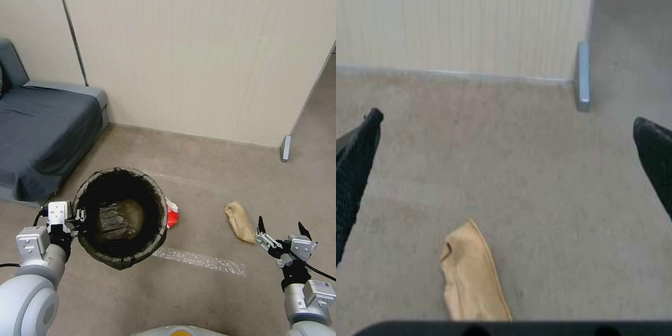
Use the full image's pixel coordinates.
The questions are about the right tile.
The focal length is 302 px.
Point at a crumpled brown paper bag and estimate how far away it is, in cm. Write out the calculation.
Pixel: (471, 274)
Opposite edges: (444, 284), (496, 268)
Apparent span = sqrt((496 - 444)**2 + (284 - 268)**2) = 54 px
Physical span ~ 8.1 cm
Distance = focal length * physical span / apparent span = 302 * 8.1 / 54 = 45.3 cm
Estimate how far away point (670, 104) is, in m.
0.927
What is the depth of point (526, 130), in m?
0.810
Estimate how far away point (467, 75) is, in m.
1.008
